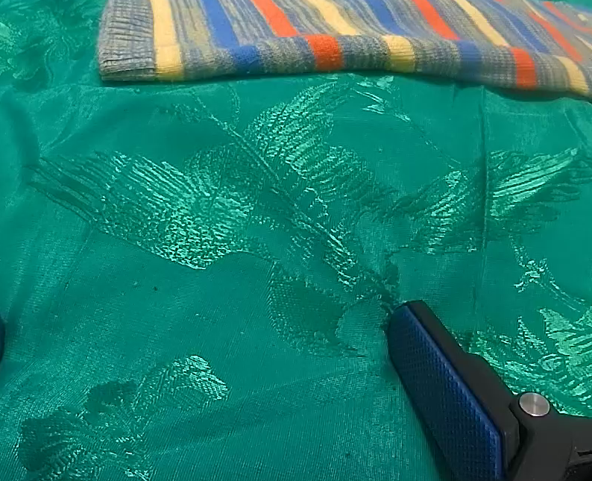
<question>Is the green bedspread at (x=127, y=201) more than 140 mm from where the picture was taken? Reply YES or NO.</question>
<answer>NO</answer>
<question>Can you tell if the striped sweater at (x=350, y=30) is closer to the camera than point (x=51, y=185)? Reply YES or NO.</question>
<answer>NO</answer>
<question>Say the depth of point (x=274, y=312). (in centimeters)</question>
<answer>9.4 cm</answer>
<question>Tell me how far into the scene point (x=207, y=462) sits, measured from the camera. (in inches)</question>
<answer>2.9 in</answer>
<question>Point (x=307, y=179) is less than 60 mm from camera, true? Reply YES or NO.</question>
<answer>NO</answer>
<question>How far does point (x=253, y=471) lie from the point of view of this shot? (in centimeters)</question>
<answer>7.3 cm</answer>
